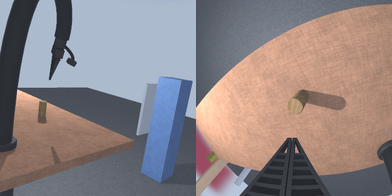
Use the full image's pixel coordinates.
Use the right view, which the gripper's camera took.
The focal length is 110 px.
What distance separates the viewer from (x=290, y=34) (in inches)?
8.99

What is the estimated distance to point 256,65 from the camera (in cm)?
28.6

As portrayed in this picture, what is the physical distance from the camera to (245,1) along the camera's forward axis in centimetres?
90.0

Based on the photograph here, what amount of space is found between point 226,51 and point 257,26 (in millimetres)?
647

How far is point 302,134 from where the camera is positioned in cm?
31.9

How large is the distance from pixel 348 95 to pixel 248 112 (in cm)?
32.9

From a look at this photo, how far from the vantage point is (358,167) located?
11.88 inches

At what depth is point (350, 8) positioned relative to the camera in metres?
0.65

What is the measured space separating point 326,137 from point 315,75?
18.8 centimetres

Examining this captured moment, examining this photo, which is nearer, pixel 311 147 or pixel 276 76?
pixel 276 76

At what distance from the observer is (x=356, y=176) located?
4.337 ft

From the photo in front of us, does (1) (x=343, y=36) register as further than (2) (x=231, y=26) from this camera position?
No

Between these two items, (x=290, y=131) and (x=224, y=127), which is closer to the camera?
(x=290, y=131)

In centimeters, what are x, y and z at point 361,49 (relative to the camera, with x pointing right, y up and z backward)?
(15.2, 11.2, -18.9)

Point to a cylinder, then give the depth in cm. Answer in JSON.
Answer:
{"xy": [298, 101], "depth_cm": 20.5}

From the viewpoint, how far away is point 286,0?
795 mm

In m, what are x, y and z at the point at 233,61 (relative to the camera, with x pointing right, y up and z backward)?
(-0.848, 0.512, -1.252)

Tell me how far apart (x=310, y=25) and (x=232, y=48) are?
56.52 inches
